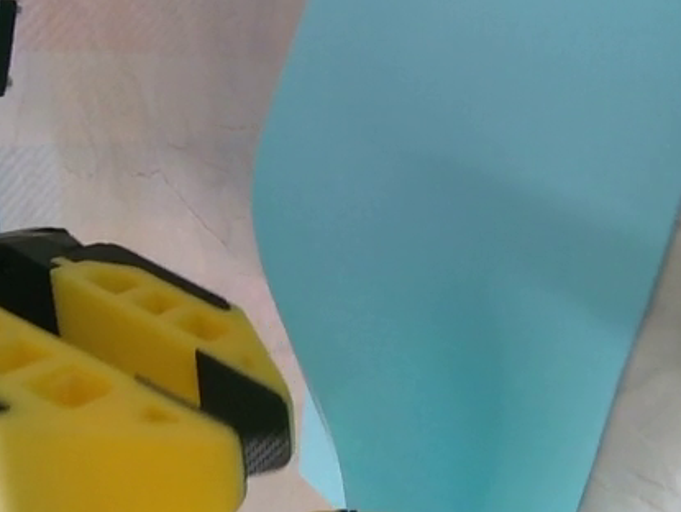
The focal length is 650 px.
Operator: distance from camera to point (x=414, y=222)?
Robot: about 158 millimeters
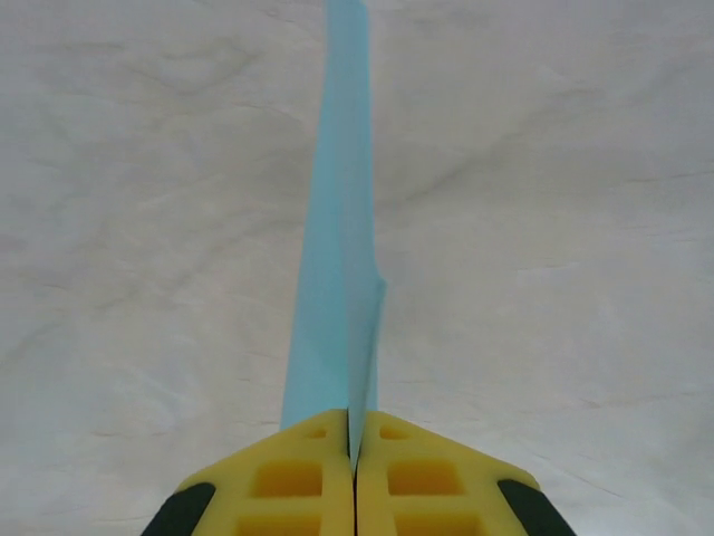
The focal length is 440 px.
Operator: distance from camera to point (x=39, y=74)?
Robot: about 309 millimeters
